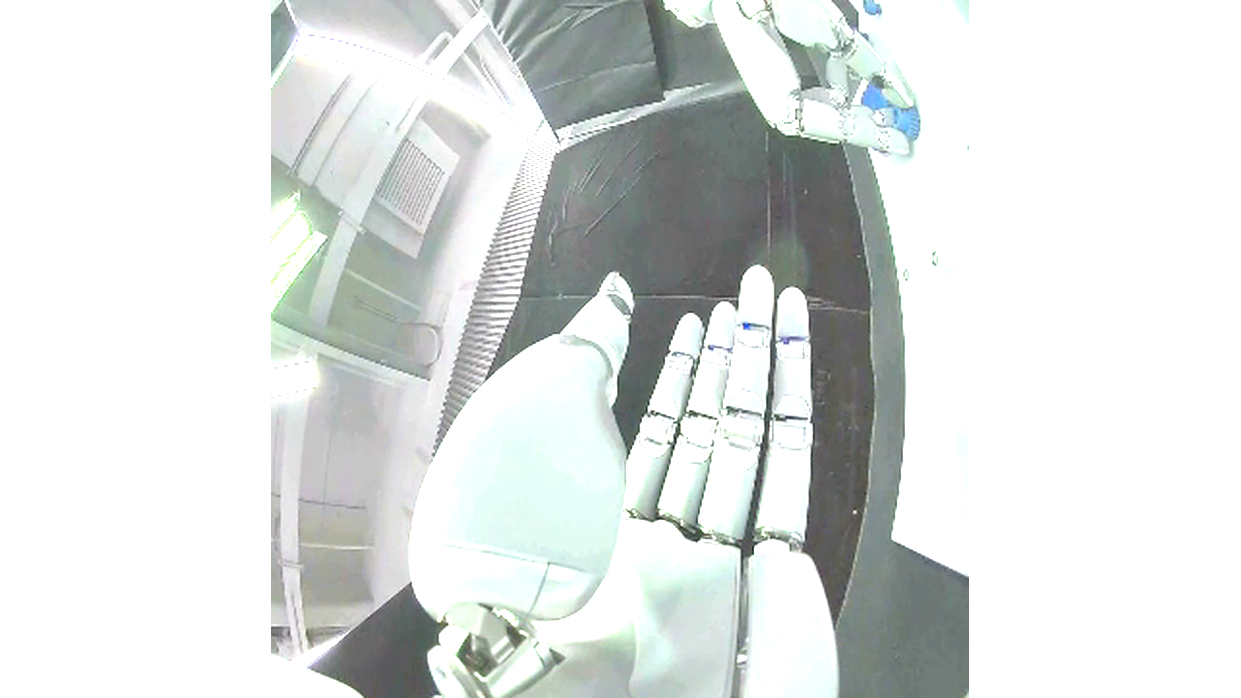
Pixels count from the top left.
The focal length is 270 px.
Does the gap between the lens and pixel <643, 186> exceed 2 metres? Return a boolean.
false
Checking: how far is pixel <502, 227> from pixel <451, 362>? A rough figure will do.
approx. 0.8 metres
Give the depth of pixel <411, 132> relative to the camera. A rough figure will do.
approx. 1.3 metres
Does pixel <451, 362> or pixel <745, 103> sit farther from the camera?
pixel <451, 362>
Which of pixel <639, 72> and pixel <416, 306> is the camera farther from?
pixel <416, 306>
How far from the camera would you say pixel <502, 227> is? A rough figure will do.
approx. 1.6 metres
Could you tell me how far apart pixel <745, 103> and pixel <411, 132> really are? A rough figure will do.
approx. 2.1 metres
